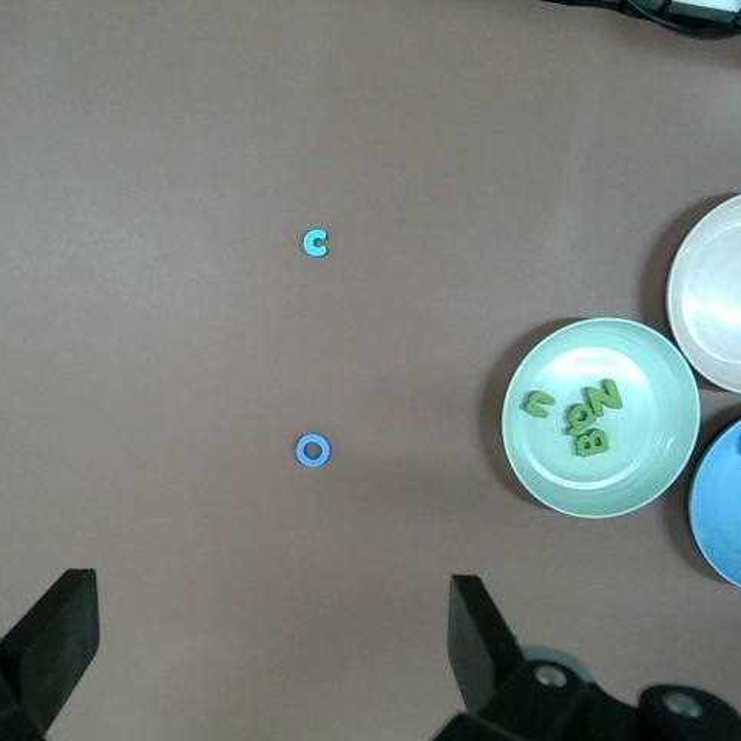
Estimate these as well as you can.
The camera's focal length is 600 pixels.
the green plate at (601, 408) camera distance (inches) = 23.4
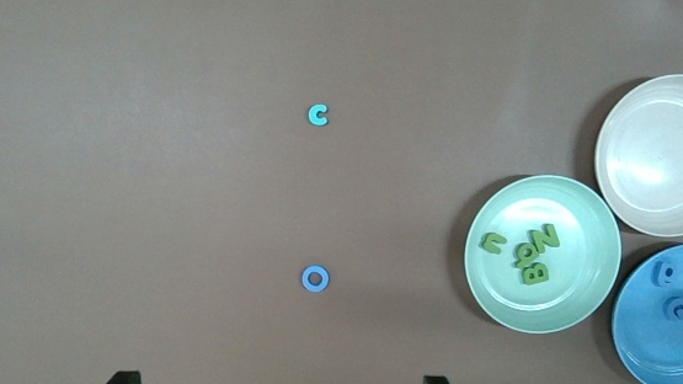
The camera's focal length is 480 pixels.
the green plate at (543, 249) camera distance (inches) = 23.6
